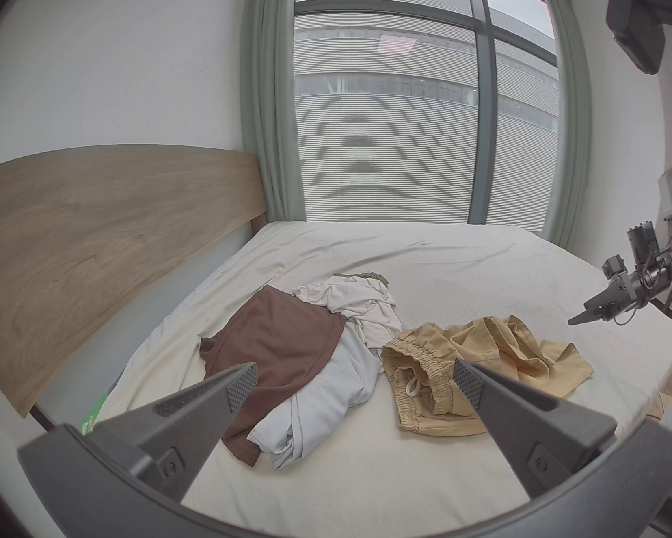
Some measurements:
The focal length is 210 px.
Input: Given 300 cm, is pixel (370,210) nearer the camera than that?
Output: Yes.
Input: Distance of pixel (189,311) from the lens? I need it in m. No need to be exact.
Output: 0.53 m.
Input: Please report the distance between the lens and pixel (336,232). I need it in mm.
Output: 1167 mm.
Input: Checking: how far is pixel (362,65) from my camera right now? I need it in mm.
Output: 1056 mm.
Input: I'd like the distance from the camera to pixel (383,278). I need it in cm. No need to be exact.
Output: 66 cm.
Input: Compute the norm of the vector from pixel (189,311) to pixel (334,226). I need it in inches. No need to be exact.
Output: 36 in.
